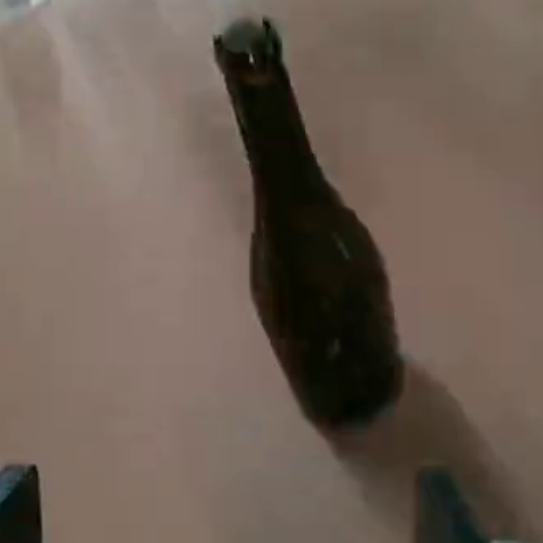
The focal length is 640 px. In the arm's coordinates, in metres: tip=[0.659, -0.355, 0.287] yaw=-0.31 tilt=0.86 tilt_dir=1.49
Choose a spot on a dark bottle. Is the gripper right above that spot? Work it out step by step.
Dark bottle: pixel (314, 278)
Going straight down, the gripper lands: below the picture
Error right in the picture ≈ 0.000 m
Error up in the picture ≈ 0.166 m
Picture right, in the arm's axes = (cos(yaw), sin(yaw)) = (cos(-0.31), sin(-0.31)) = (0.952, -0.305)
Picture up, in the arm's axes = (-sin(yaw), cos(yaw)) = (0.305, 0.952)
Move = error right × picture right + error up × picture up = 0.000 × (0.952, -0.305) + 0.166 × (0.305, 0.952) = (0.051, 0.158) m
Goal = tip + move = (0.659, -0.355) + (0.051, 0.158) = (0.710, -0.197) m
Length of the move = √(0.051² + 0.158²) = 0.166 m
Lined up (within 0.02 m)? 0.166 ≥ 0.02, so no
